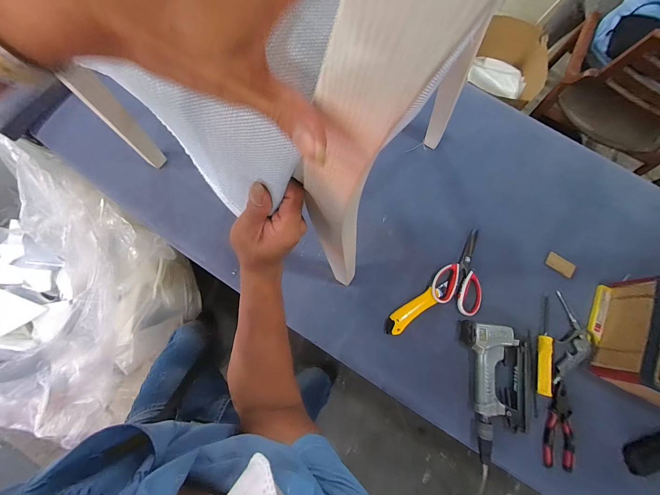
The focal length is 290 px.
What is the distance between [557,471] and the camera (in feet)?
1.80

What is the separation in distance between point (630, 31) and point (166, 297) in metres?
1.91

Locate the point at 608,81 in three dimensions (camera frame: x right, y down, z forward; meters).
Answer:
(1.010, -0.599, 1.051)

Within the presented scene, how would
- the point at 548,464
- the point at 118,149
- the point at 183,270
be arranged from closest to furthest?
the point at 548,464 → the point at 118,149 → the point at 183,270

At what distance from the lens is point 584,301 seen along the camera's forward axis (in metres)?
0.63

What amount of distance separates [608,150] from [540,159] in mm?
1341

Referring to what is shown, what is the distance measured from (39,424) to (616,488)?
1.56 m

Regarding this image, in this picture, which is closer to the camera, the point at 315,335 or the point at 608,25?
the point at 315,335

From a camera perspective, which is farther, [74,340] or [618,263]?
[74,340]

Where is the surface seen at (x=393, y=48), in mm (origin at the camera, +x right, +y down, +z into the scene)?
(22, -70, 103)

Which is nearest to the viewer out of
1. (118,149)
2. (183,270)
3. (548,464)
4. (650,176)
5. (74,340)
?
(548,464)

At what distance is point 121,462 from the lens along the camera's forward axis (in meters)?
0.23

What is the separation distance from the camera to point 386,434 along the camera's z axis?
122.2 cm

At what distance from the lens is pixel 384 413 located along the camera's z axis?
1.23 m

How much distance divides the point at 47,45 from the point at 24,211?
80.2 cm

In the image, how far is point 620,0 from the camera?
115.5 cm

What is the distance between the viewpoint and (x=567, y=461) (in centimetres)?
54.9

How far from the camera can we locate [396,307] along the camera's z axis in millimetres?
611

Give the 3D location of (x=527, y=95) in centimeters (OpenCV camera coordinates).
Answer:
(90.0, -69.2, 132.6)

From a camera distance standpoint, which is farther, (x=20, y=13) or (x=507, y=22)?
(x=507, y=22)

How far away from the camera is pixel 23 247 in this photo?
2.826ft

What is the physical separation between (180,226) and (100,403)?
74.5cm

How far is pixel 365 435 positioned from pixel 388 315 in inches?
35.81
